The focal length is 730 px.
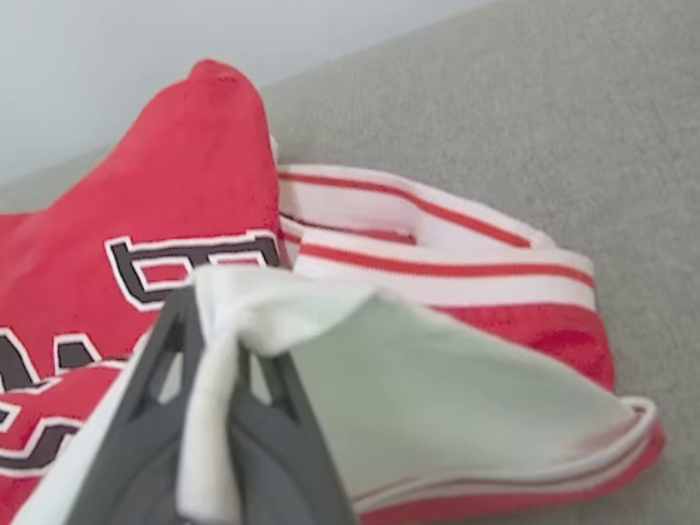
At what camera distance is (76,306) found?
0.797 ft

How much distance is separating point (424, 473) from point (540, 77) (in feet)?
0.627

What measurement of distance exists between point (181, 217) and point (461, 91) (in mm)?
134

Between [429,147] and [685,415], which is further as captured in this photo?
[429,147]

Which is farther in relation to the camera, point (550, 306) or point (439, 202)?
point (439, 202)

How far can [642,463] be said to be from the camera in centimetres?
17.7

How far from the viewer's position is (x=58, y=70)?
0.602 m

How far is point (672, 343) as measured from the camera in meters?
0.196

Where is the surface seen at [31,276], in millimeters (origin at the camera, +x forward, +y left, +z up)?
(252, 115, -6)

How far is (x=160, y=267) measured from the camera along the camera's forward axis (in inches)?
9.12

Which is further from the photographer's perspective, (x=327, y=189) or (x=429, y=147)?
(x=429, y=147)

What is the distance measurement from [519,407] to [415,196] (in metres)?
0.108

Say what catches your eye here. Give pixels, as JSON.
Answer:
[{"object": "garment", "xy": [76, 367]}]

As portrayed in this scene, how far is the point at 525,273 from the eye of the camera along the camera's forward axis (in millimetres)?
192

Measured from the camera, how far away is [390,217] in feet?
0.774

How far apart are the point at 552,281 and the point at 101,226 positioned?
14.6cm

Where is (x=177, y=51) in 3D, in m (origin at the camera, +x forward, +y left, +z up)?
(0.585, 0.143, 0.175)

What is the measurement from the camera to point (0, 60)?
0.595 meters
